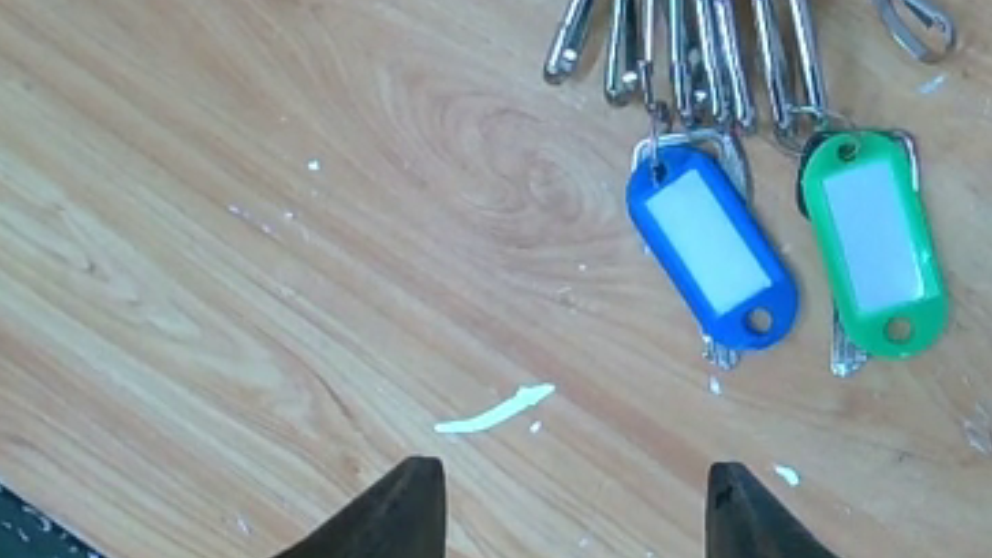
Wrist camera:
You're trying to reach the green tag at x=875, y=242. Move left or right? My answer: right.
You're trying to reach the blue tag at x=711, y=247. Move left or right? My answer: right.
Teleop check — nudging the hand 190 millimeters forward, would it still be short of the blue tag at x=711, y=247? no
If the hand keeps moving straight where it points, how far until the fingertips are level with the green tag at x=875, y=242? About 0.078 meters.
